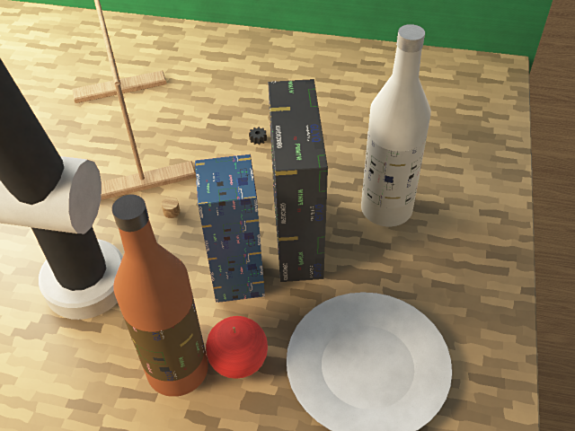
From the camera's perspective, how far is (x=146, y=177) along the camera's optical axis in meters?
1.024

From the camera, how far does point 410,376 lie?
810 millimetres

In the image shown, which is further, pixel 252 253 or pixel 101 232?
pixel 101 232

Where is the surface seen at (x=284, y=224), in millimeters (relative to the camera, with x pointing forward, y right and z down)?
(816, -4, 11)

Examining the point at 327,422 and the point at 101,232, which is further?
the point at 101,232

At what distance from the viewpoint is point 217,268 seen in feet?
2.727

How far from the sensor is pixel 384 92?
825 mm

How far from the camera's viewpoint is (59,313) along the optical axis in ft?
2.861

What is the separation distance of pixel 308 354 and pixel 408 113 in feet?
1.044

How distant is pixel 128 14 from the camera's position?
133.3 cm

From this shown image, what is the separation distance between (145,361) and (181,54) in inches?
26.65

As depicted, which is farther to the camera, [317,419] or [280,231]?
[280,231]

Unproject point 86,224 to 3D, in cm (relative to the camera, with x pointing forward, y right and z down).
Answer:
(77.4, -23.1, 1.1)

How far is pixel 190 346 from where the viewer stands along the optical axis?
743 mm

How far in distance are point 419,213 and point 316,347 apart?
27.4cm

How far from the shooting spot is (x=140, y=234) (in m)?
0.610

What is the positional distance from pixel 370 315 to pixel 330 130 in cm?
36.2

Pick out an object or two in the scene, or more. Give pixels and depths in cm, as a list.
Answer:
- bottle (396,136): 83.6 cm
- box (231,226): 77.5 cm
